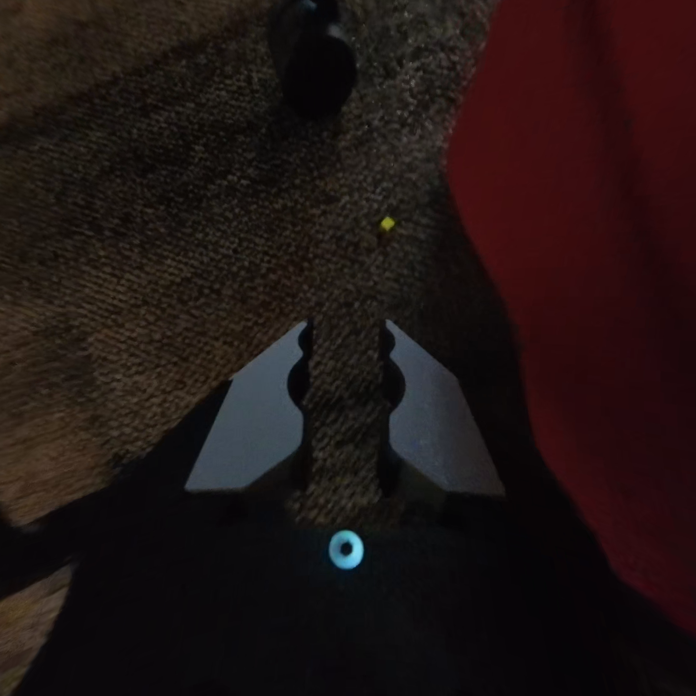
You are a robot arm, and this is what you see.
Q1. So how far away from us is the tiny yellow plastic brick at 388,224 in this picture?
A1. 0.234 m.

Q2. What's the depth to pixel 587,65?
A2. 0.101 m.

Q3. Could you check if pixel 587,478 is closer to the camera than 0.07 m? Answer yes or no.
A3. No.

Q4. How far away from the viewer does pixel 343,131 sit?
A4. 0.250 m.

